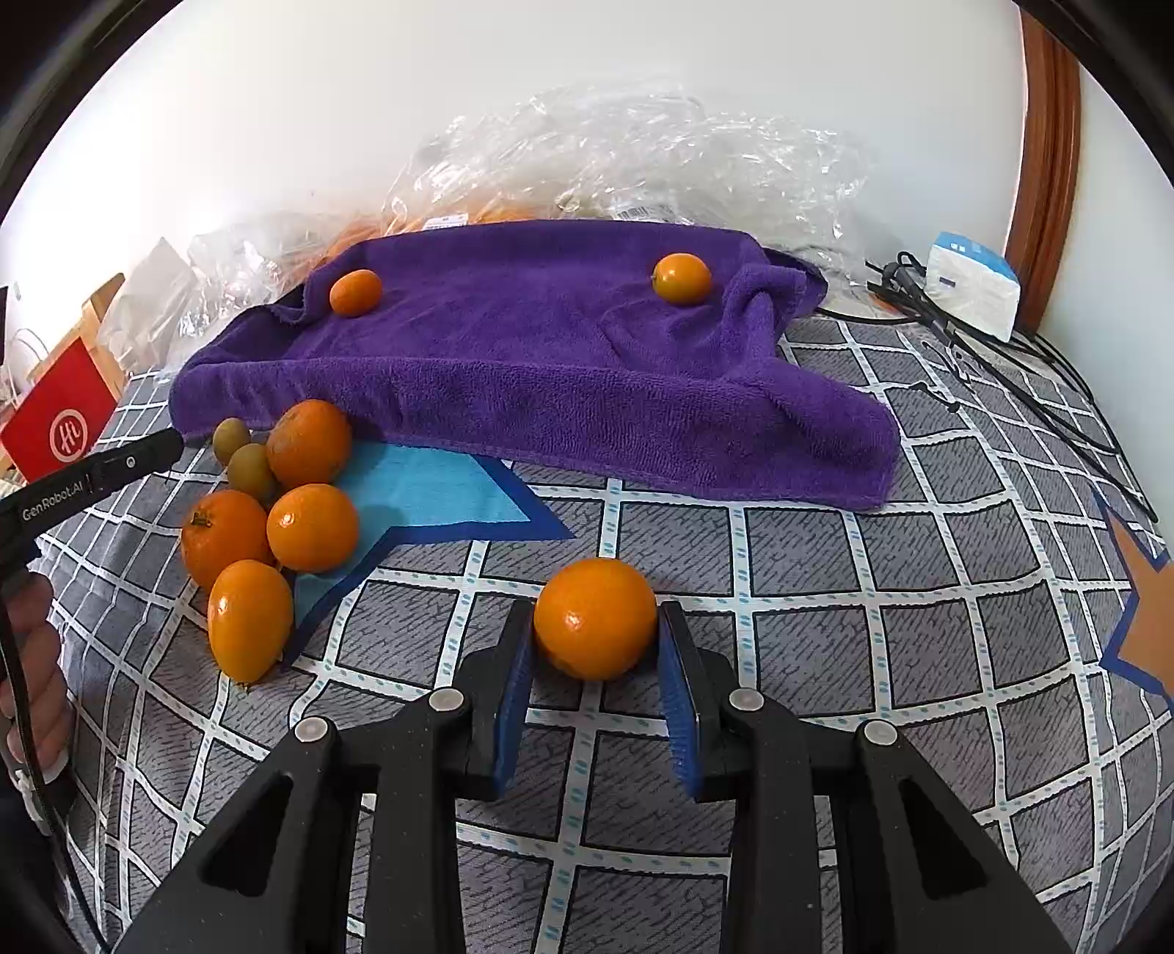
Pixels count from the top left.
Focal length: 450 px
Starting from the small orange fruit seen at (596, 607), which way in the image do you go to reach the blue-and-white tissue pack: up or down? Up.
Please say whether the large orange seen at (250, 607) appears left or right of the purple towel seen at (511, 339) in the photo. Left.
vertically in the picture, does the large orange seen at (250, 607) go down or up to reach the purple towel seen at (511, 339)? Up.
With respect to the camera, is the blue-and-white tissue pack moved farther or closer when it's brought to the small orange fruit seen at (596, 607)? Closer.
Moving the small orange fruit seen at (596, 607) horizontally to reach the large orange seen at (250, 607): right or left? Left.
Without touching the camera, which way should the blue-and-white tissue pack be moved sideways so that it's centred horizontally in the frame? Left.
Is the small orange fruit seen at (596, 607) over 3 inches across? No.
